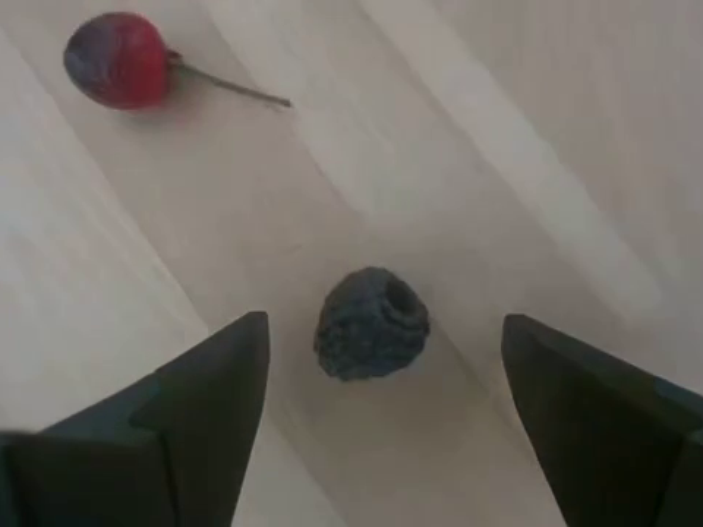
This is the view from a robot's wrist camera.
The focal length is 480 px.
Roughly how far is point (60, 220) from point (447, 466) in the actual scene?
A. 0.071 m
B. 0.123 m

B.

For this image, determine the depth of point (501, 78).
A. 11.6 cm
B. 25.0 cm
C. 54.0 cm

A.

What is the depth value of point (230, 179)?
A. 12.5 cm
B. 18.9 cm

A.

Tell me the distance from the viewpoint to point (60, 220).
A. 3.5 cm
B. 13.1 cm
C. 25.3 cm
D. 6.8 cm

B.

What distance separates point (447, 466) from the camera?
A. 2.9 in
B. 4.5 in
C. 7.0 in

B.

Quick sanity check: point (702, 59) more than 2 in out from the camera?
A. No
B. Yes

B.

